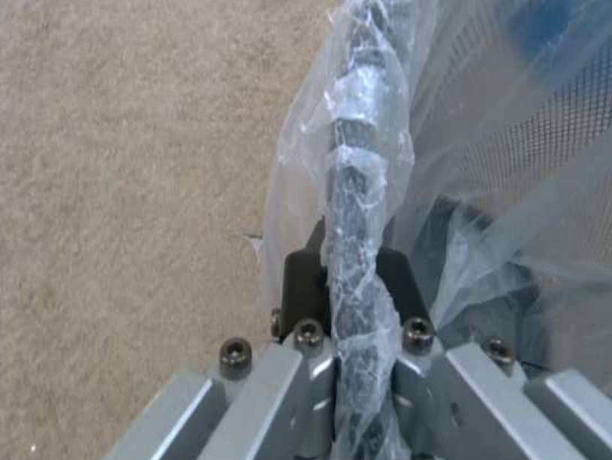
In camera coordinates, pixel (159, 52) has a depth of 38.1cm.
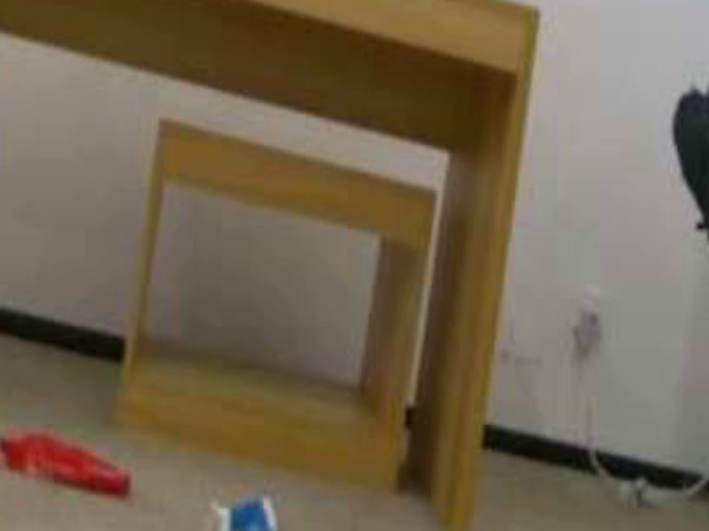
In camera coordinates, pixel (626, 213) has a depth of 236.9cm.
